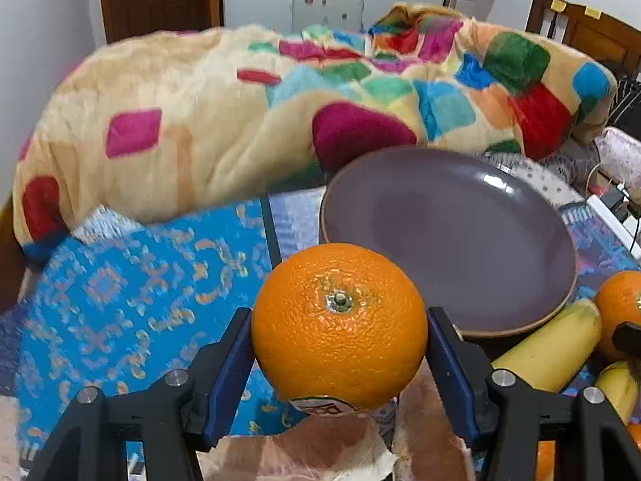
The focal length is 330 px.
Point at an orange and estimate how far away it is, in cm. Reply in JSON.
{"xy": [338, 318], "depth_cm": 9.1}
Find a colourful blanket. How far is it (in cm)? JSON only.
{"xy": [164, 126], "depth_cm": 39.0}
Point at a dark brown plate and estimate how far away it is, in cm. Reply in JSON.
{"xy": [483, 246], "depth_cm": 22.4}
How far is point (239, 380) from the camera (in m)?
0.089
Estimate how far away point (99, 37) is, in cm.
161.4
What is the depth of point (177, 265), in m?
0.204
